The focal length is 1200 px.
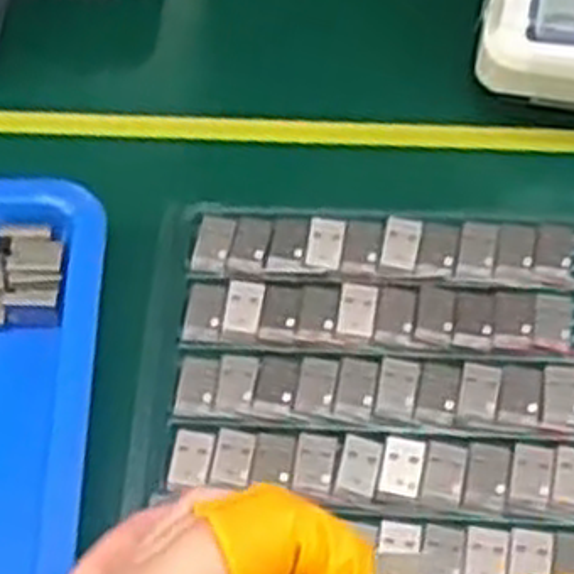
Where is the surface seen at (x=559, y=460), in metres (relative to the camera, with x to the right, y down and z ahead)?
(0.080, 0.051, 0.358)

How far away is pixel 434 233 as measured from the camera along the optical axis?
1.337 feet

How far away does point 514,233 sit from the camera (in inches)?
16.06

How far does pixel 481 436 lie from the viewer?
1.190ft

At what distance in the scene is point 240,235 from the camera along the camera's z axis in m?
0.406

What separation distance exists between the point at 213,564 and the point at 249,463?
12.8 cm

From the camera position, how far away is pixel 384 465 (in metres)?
0.355

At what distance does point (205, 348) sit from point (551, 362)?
0.107 m

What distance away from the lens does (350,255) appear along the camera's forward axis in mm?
403

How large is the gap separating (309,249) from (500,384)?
7.7 centimetres

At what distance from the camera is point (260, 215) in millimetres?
410

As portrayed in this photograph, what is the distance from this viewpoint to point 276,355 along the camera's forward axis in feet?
1.243

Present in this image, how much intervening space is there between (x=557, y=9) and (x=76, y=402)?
212mm

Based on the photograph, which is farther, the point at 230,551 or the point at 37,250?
the point at 37,250

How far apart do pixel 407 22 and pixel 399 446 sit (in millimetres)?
275

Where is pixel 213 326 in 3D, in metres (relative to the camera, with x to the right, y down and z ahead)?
(-0.024, 0.013, 0.385)

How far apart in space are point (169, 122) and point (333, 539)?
0.234 meters

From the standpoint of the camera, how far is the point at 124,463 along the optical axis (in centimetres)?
36.5

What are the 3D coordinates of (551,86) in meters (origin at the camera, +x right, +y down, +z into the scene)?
(0.088, -0.067, 0.427)
